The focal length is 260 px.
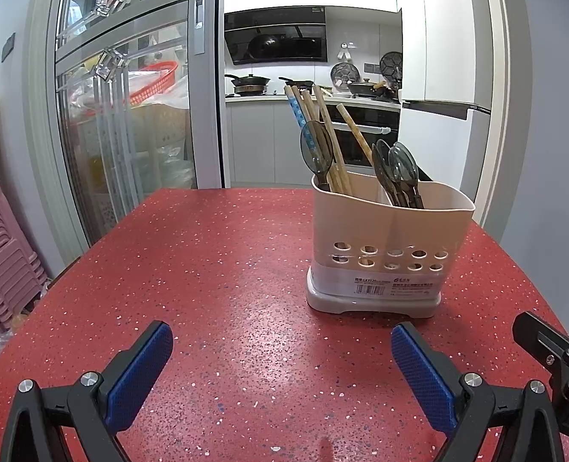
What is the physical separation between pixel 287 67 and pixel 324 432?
251.9 cm

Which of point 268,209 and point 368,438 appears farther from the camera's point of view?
point 268,209

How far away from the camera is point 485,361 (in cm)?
18.5

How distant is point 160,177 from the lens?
2.455 feet

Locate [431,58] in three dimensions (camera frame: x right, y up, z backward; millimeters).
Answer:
(536, 642, -701)

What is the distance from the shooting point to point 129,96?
23.49 inches

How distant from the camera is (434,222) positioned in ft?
0.644

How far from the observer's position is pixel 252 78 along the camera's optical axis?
1.895 m

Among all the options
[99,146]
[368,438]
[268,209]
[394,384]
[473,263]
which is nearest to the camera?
[368,438]

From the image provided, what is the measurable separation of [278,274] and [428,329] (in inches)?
7.51

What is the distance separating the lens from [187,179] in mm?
795

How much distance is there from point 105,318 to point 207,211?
11.48 inches

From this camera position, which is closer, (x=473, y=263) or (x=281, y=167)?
(x=473, y=263)

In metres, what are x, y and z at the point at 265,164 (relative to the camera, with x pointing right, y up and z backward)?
(-0.148, 0.531, -2.052)

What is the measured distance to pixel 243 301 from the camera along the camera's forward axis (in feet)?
0.920

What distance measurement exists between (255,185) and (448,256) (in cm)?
201.9

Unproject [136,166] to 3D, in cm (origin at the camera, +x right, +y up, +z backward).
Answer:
(-44.6, 20.3, -69.2)

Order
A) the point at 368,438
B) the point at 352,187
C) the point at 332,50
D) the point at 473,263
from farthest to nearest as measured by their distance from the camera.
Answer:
the point at 332,50
the point at 473,263
the point at 352,187
the point at 368,438

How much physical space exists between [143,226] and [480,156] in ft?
2.604

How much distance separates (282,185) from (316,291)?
1891mm

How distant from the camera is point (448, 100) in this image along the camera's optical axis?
616 mm

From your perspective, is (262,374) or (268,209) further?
(268,209)

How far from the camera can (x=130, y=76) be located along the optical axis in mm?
570
